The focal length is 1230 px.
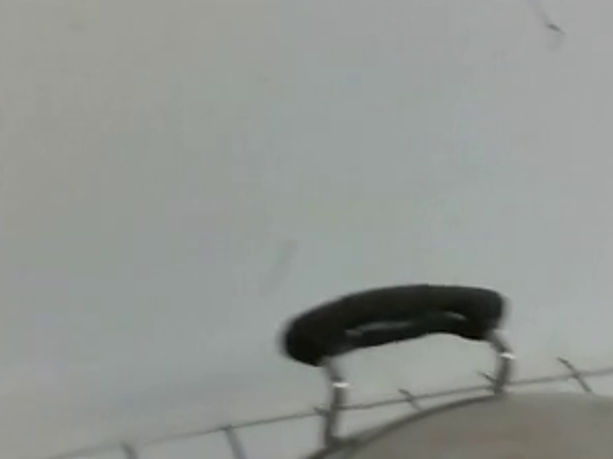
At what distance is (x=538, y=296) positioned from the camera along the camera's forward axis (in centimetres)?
62.0

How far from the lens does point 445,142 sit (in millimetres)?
540

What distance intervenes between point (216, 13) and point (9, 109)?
0.082m

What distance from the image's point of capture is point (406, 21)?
492mm

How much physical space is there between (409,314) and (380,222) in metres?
0.135

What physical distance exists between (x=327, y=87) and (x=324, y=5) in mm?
38

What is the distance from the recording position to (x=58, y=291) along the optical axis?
505 mm

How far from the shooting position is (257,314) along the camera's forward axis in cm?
55.5

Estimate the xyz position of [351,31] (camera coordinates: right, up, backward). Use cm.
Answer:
(1.7, 7.6, -48.4)

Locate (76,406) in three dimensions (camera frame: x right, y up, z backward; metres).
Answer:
(-0.099, -0.077, -0.530)

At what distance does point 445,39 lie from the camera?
1.656 feet

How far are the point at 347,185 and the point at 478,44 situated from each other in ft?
0.262

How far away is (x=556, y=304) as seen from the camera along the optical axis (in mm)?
628

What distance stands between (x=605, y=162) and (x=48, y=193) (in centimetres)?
25.9

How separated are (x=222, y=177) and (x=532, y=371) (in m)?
0.231

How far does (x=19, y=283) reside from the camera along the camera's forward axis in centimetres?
49.6

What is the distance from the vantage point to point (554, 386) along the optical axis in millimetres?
641

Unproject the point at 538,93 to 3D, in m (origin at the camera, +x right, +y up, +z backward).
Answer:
(0.100, 0.059, -0.542)
